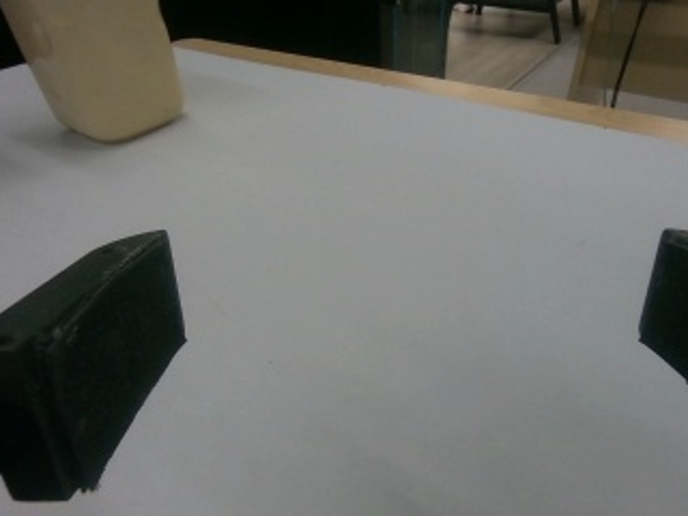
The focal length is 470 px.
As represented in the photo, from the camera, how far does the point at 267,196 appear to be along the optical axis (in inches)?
11.84

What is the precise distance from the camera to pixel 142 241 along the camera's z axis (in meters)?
0.085

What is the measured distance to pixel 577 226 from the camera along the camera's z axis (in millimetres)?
252

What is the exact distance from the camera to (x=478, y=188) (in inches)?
11.50

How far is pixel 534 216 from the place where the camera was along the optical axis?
26.4 cm

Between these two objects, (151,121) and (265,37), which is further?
(265,37)

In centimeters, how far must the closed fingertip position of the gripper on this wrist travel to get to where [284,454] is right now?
9.0

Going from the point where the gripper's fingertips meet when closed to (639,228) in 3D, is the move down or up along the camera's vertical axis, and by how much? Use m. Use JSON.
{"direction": "up", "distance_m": 0.023}

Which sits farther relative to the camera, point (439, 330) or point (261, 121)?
point (261, 121)

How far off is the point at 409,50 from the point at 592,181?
1.664 meters

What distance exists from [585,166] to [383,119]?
0.533 ft

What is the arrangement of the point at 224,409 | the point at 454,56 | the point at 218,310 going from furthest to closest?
the point at 454,56
the point at 218,310
the point at 224,409

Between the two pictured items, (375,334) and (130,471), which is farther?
(375,334)

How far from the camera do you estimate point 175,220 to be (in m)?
0.285

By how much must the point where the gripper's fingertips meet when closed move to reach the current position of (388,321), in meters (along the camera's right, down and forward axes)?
(0.003, 0.022, 0.098)

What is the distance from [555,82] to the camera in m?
2.420

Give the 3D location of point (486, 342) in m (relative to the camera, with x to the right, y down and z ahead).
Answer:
(0.061, 0.036, 0.194)

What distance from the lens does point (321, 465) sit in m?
0.160

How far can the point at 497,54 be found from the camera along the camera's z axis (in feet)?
9.389

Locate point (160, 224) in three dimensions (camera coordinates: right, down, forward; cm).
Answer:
(-10.8, -2.0, 28.3)

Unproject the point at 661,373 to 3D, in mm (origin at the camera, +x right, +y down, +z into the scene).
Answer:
(125, 45, 174)

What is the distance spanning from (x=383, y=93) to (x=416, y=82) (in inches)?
3.82

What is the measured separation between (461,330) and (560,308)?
48mm

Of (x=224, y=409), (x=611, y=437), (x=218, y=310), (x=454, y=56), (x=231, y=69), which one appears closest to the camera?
(x=611, y=437)

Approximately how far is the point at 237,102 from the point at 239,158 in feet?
0.379

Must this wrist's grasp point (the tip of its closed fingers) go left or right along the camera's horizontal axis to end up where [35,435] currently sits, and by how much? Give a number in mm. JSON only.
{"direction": "left", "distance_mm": 55}

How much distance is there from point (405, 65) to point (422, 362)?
1.778 meters
